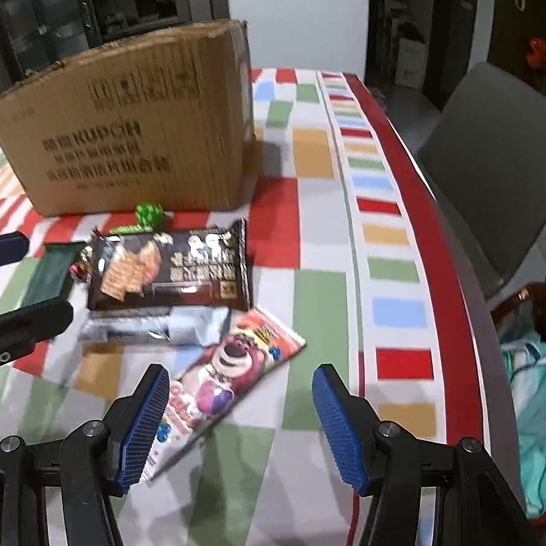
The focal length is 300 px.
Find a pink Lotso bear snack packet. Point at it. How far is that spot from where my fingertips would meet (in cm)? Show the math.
Where the fingertips would meet: at (243, 371), depth ≈ 12.9 cm
Pink Lotso bear snack packet: at (259, 340), depth ≈ 17.7 cm
Ahead = object depth − fingertip depth = 17.7 − 12.9 = 4.8 cm
Right of the fingertips ≈ 1.0 cm
Down from the fingertips ≈ -0.5 cm
Distance = √(ahead² + right² + down²) = √(4.8² + 1.0² + (-0.5)²) = 4.9 cm
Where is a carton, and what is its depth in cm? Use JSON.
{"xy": [126, 124], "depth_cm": 18.9}
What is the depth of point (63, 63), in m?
0.251
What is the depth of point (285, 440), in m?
0.152
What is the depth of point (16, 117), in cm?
17.8
